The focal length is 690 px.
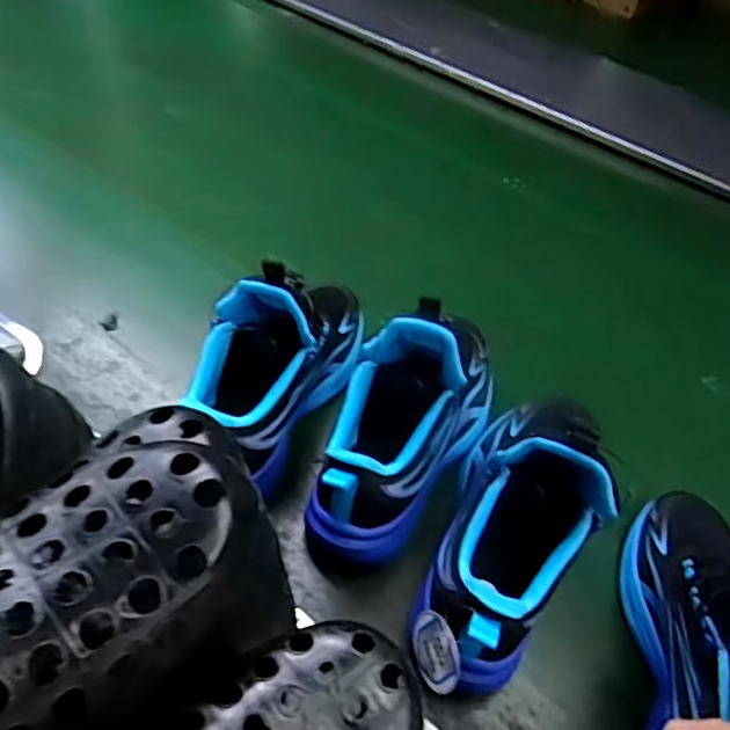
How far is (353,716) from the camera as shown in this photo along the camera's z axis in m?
0.240

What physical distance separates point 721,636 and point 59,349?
0.575m

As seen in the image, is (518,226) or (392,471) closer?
(392,471)

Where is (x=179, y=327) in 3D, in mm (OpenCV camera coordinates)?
(-184, -37, 677)

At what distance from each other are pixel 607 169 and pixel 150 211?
2.089 feet

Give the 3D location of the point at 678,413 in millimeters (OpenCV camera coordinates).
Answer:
(307, 47, 672)

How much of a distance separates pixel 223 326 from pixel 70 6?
1.683 metres

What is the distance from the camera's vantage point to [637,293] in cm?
80.0

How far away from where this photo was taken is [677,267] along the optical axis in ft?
2.744

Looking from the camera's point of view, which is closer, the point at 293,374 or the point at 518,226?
the point at 293,374

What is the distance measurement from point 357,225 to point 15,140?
47.4 centimetres

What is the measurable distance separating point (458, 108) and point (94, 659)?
3.409 ft

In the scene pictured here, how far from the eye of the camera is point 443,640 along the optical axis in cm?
43.0

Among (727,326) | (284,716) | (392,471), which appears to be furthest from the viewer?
(727,326)

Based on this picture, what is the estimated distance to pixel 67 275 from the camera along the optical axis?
72.0 centimetres

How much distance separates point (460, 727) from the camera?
45.5 centimetres

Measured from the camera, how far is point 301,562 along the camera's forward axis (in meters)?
0.521

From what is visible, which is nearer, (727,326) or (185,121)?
(727,326)

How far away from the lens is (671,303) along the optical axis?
0.785 metres

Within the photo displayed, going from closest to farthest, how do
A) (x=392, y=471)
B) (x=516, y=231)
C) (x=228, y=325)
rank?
1. (x=392, y=471)
2. (x=228, y=325)
3. (x=516, y=231)

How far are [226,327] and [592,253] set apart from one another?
51.9 cm

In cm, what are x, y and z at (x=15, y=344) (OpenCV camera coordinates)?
(-27.5, -1.6, 54.1)

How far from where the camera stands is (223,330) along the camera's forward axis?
53.3 centimetres
